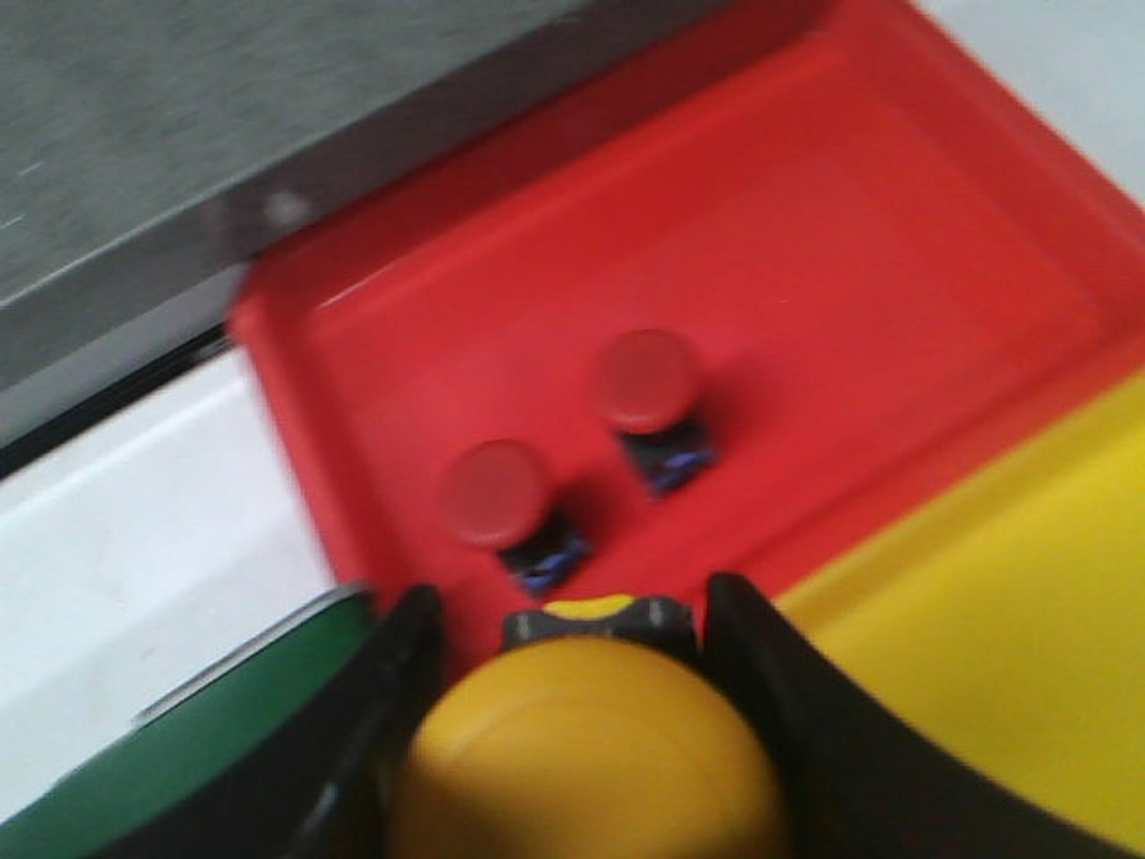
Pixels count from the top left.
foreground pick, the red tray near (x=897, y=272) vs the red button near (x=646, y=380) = red button
